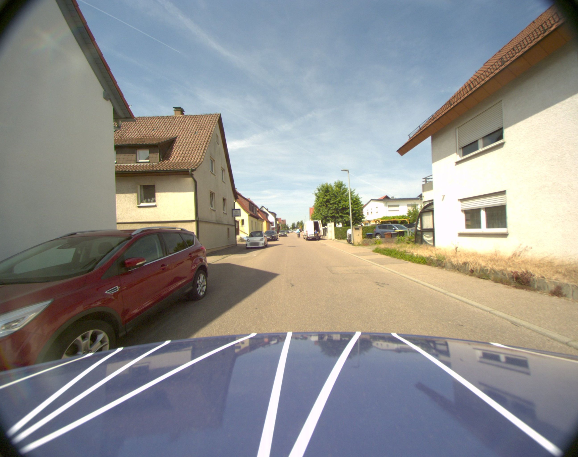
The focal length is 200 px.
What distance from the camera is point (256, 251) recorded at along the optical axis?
16577 millimetres

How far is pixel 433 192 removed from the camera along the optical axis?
9508 mm

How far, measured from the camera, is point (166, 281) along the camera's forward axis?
3523mm

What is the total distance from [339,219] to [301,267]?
20232 millimetres

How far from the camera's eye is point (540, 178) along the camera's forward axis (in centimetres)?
511

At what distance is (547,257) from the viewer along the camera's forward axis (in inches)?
199

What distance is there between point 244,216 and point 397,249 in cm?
2148

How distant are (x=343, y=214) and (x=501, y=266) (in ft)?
77.3

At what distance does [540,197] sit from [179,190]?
14.7m

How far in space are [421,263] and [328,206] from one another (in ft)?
74.8

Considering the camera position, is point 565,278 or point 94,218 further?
point 94,218

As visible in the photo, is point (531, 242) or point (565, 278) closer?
point (565, 278)

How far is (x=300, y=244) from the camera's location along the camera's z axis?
22162mm

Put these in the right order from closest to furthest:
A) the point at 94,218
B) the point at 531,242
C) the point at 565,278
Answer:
the point at 565,278
the point at 531,242
the point at 94,218

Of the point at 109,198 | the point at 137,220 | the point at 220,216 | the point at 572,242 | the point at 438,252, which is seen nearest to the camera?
the point at 572,242

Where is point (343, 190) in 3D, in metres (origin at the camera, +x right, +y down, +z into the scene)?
(7.66, -5.66, 28.82)

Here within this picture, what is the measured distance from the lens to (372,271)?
768cm

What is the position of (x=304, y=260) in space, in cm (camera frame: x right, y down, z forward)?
(73, 157, 1064)

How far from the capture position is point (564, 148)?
4652 mm

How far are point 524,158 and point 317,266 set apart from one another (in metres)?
7.10

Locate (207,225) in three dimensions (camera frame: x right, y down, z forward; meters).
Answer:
(-5.61, -0.38, 13.81)

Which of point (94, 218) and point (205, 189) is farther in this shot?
point (205, 189)

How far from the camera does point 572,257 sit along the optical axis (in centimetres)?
459
